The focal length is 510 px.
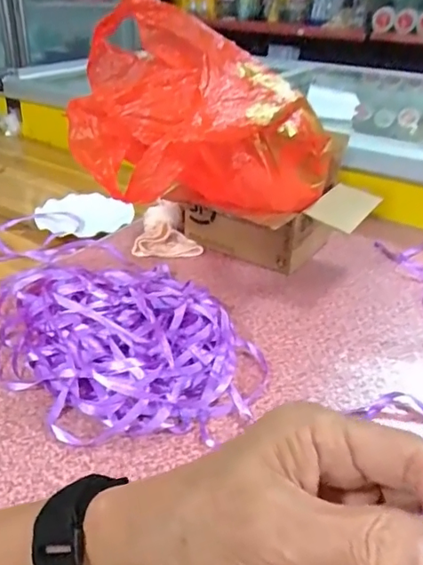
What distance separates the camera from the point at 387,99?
1.836 m

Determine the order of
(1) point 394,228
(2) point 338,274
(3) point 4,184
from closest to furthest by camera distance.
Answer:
(2) point 338,274 < (1) point 394,228 < (3) point 4,184

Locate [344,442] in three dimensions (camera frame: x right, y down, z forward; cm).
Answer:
(4.8, 5.8, 18.8)

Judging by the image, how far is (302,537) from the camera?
0.169 meters

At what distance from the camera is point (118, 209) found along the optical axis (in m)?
0.971

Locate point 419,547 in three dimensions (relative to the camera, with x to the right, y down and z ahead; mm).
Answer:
(65, 83, 163)

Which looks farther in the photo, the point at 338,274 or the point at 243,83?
the point at 338,274

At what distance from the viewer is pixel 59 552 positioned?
207 mm

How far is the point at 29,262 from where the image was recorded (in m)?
0.818

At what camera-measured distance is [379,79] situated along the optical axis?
1772 millimetres

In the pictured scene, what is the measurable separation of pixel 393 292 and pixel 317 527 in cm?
61.6

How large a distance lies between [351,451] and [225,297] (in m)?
0.536

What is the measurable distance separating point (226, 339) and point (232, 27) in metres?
1.856

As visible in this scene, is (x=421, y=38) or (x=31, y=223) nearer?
(x=31, y=223)

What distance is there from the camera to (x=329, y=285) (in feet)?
2.450

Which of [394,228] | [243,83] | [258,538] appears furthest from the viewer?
[394,228]

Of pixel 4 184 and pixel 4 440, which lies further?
pixel 4 184

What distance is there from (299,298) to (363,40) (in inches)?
59.00

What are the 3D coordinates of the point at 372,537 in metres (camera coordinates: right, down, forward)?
(0.052, 0.082, 0.167)

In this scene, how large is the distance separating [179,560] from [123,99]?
18.39 inches

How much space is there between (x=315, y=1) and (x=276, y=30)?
7.83 inches

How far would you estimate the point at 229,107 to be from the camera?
21.49 inches

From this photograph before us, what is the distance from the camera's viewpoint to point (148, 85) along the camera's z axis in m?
0.534
